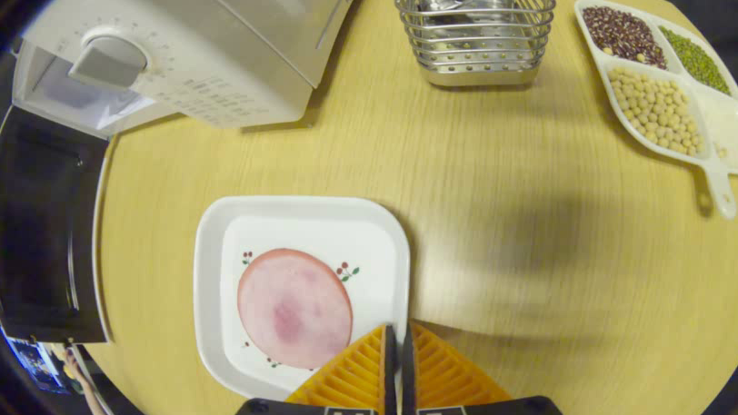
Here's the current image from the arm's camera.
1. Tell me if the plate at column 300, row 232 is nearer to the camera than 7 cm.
no
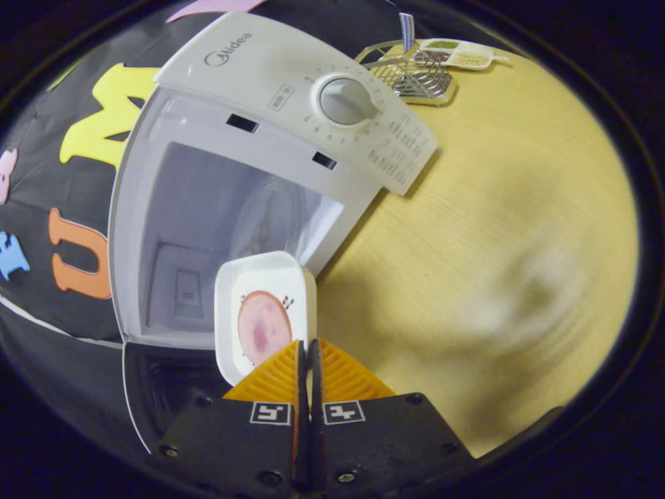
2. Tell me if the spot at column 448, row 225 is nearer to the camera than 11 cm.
no
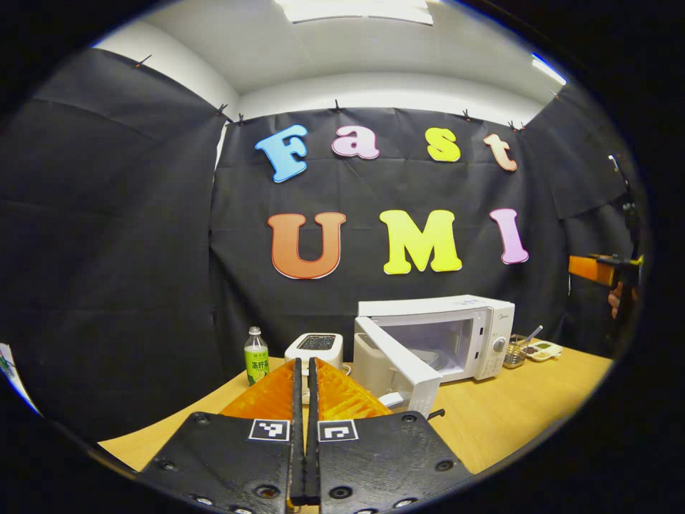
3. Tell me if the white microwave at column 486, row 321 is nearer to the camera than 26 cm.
no
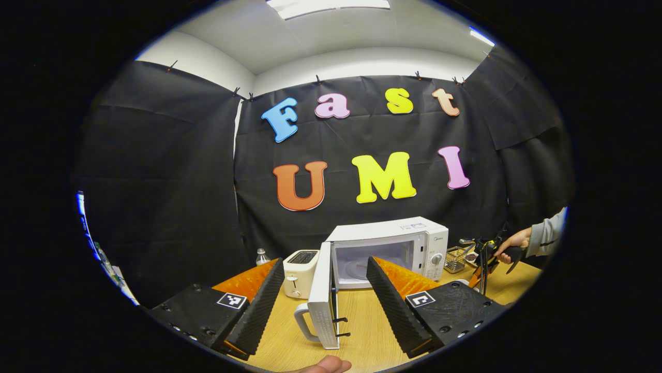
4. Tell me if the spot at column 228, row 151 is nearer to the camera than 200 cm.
yes
